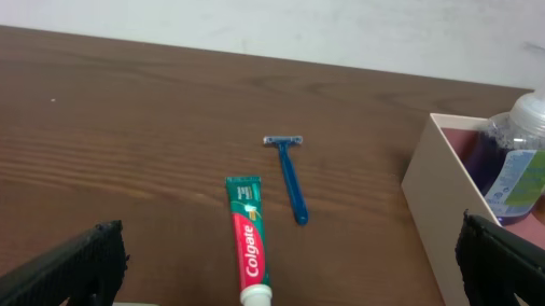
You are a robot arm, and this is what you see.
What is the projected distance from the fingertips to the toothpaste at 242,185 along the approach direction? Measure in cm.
19.2
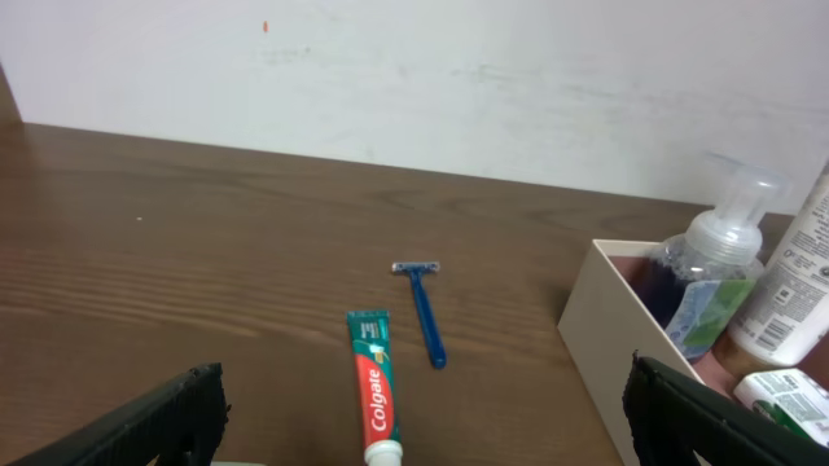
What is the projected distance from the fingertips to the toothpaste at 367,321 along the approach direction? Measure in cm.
19.7
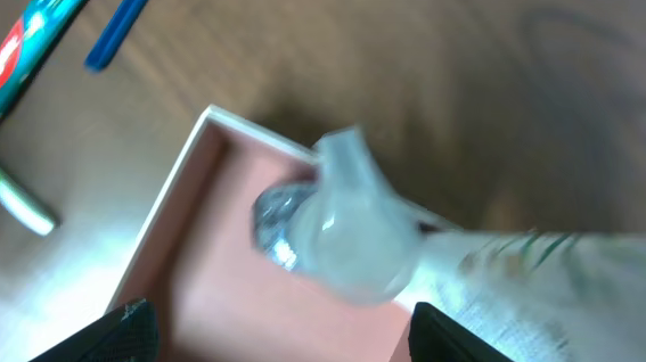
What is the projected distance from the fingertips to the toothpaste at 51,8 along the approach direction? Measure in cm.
22.4
